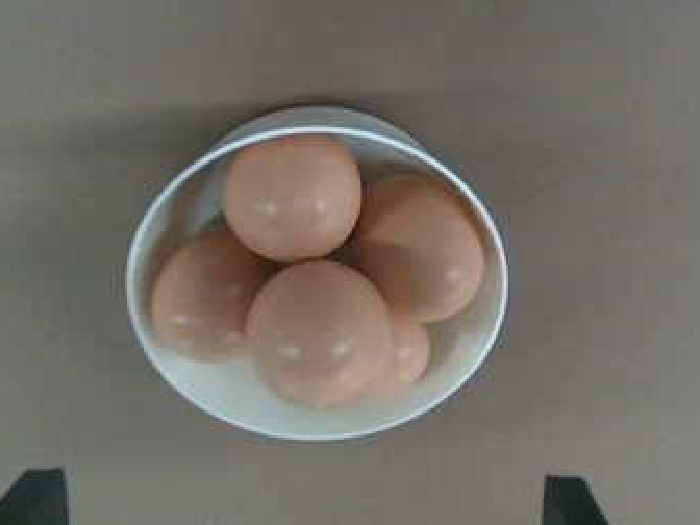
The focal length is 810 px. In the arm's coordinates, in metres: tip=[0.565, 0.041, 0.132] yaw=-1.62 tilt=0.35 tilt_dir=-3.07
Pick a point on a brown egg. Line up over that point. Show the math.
Brown egg: pixel (292, 186)
Going straight down, the gripper lands at: (312, 305)
Offset right in the picture ≈ -0.004 m
Offset up in the picture ≈ 0.029 m
Picture right, in the arm's axes = (cos(yaw), sin(yaw)) = (cos(-1.62), sin(-1.62)) = (-0.049, -0.999)
Picture up, in the arm's axes = (-sin(yaw), cos(yaw)) = (0.999, -0.049)
Move = offset right × picture right + offset up × picture up = -0.004 × (-0.049, -0.999) + 0.029 × (0.999, -0.049) = (0.029, 0.003) m
Target = tip + move = (0.565, 0.041) + (0.029, 0.003) = (0.594, 0.044) m
Distance to move = √(0.029² + 0.003²) = 0.029 m
Already lined up (within 0.02 m)? 0.029 ≥ 0.02, so no
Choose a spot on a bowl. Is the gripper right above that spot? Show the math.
Bowl: pixel (228, 390)
Going straight down, the gripper lands at: (312, 305)
Offset right in the picture ≈ -0.031 m
Offset up in the picture ≈ -0.055 m
Picture right, in the arm's axes = (cos(yaw), sin(yaw)) = (cos(-1.62), sin(-1.62)) = (-0.049, -0.999)
Picture up, in the arm's axes = (-sin(yaw), cos(yaw)) = (0.999, -0.049)
Move = offset right × picture right + offset up × picture up = -0.031 × (-0.049, -0.999) + (-0.055) × (0.999, -0.049) = (-0.053, 0.034) m
Target = tip + move = (0.565, 0.041) + (-0.053, 0.034) = (0.512, 0.075) m
Distance to move = √((-0.053)² + 0.034²) = 0.063 m
Lined up (within 0.02 m)? 0.063 ≥ 0.02, so no
